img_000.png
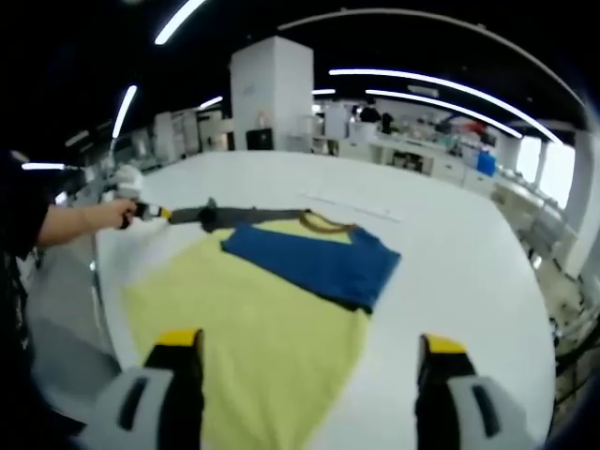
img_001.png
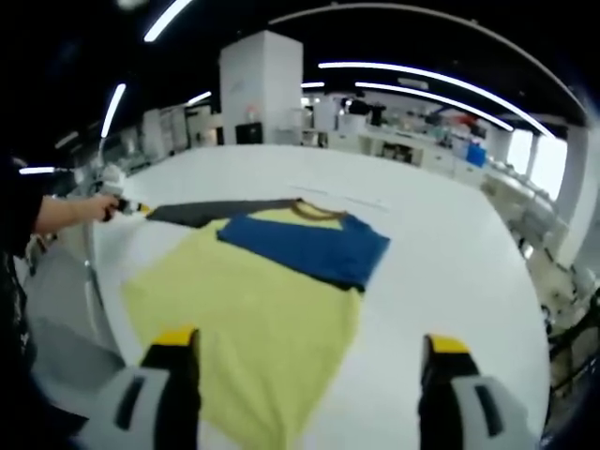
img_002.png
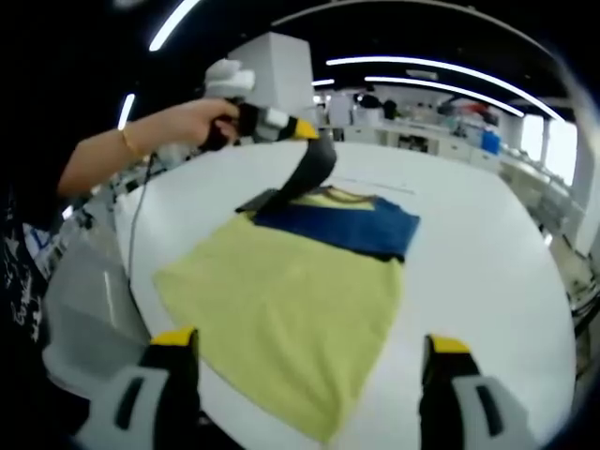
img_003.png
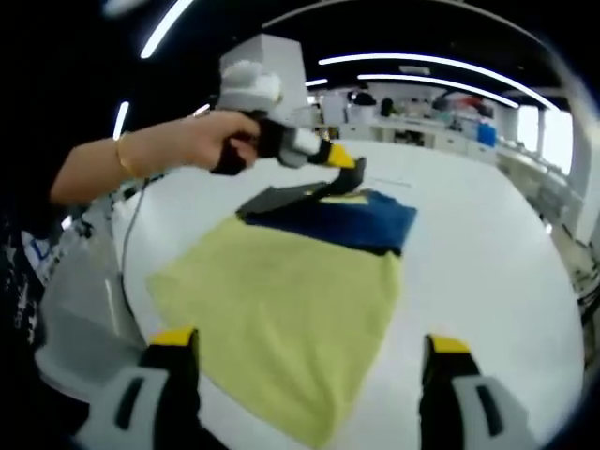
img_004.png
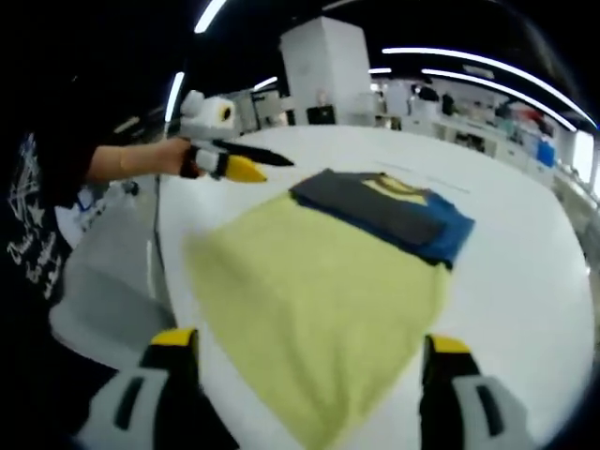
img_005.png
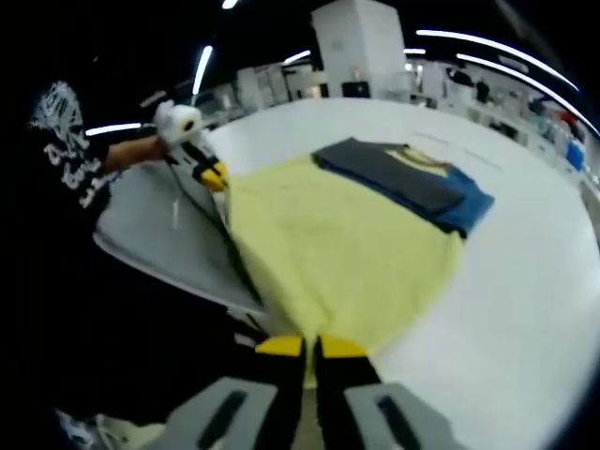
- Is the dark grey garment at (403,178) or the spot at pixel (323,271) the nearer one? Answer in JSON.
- {"result": "spot at pixel (323,271)"}
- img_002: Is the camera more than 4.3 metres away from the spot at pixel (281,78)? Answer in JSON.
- {"result": false}
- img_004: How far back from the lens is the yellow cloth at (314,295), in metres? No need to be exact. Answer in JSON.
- {"result_m": 0.2}
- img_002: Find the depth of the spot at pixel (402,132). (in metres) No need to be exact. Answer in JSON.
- {"result_m": 2.0}
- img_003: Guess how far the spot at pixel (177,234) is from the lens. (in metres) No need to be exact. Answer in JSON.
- {"result_m": 0.4}
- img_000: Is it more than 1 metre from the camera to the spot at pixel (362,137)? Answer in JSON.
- {"result": true}
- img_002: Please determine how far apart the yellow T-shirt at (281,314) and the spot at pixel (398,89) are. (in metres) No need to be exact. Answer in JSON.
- {"result_m": 6.9}
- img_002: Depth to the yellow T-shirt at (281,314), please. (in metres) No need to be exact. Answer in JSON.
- {"result_m": 0.2}
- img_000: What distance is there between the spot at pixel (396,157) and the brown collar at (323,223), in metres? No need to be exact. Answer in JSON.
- {"result_m": 4.6}
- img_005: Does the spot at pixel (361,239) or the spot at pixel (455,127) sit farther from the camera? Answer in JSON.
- {"result": "spot at pixel (455,127)"}
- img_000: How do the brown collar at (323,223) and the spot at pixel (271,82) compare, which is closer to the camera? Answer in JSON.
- {"result": "brown collar at (323,223)"}
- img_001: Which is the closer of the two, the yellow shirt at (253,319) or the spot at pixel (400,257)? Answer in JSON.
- {"result": "yellow shirt at (253,319)"}
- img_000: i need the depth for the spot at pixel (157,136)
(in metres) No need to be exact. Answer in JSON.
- {"result_m": 3.7}
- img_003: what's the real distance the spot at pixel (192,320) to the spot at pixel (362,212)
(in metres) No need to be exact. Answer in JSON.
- {"result_m": 0.3}
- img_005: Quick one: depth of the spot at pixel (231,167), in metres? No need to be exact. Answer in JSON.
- {"result_m": 0.5}
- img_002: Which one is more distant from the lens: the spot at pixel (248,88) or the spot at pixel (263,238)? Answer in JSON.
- {"result": "spot at pixel (263,238)"}
